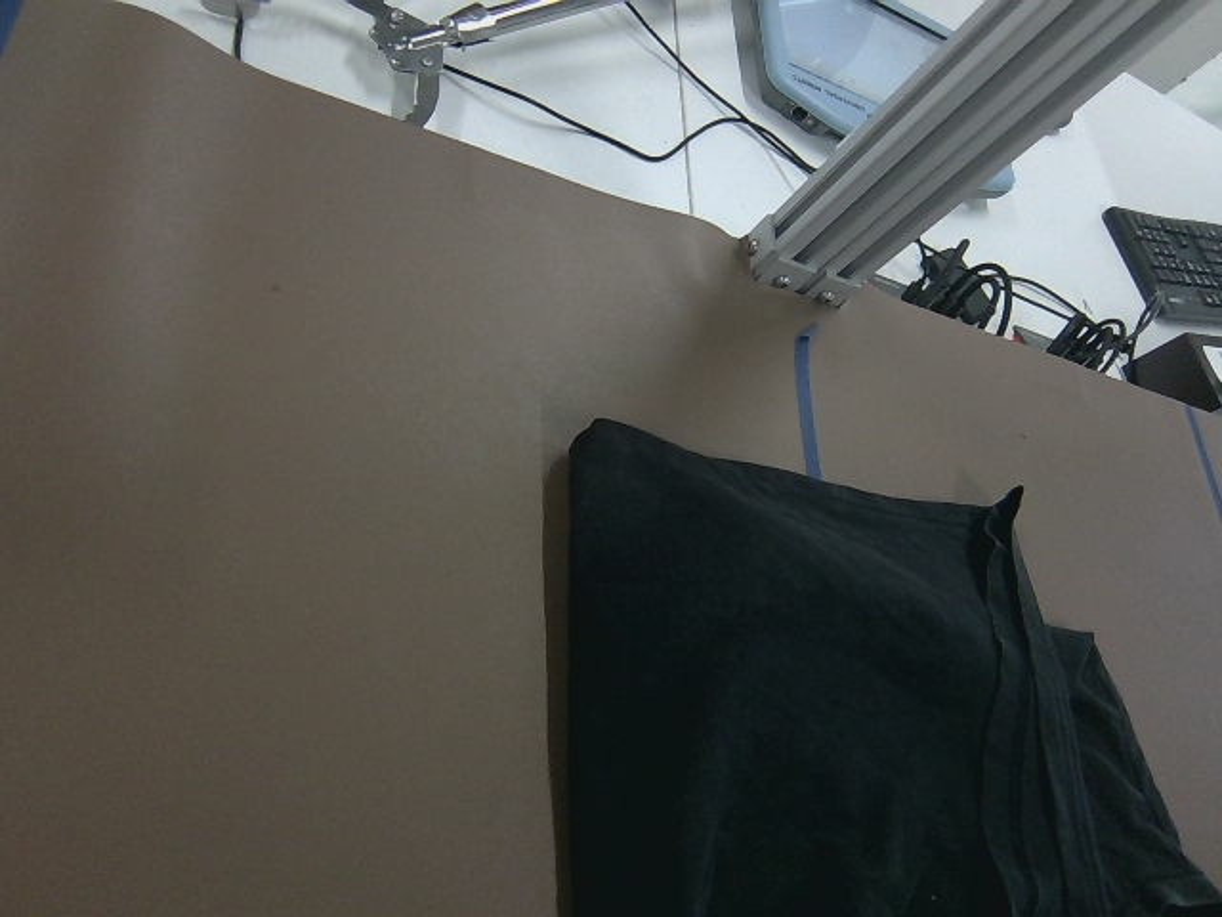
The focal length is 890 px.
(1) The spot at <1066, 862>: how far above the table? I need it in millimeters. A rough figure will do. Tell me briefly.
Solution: Its height is 22 mm.
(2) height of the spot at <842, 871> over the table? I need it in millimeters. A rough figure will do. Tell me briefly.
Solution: It's 18 mm up.
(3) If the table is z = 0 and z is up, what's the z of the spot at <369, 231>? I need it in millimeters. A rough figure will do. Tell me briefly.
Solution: Its height is 0 mm.
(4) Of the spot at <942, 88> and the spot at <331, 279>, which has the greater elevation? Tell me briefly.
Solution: The spot at <942, 88> is higher.
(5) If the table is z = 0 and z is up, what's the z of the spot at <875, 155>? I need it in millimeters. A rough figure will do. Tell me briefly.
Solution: Its height is 107 mm.
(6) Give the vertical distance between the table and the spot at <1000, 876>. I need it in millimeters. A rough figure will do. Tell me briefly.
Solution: Its height is 24 mm.
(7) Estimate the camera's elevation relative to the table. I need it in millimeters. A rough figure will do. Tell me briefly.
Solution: It's 328 mm up.
